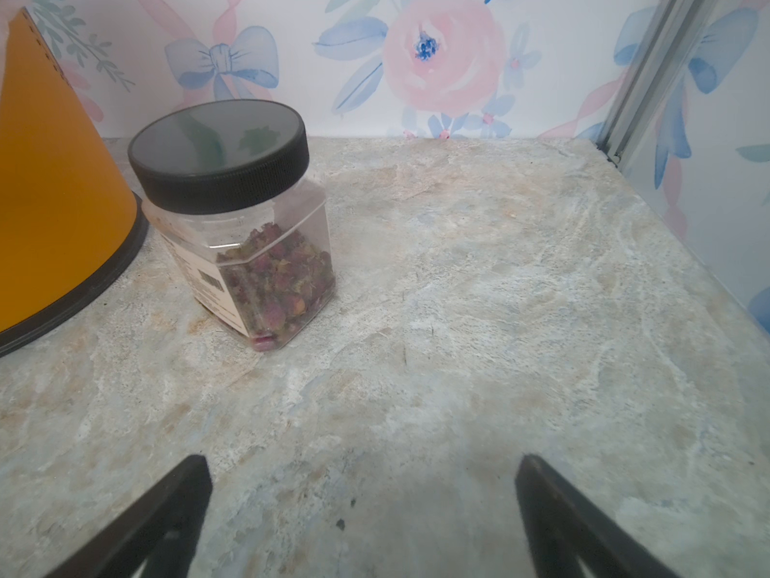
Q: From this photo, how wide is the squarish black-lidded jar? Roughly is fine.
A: 9 centimetres
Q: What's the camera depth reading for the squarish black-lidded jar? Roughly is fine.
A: 15 centimetres
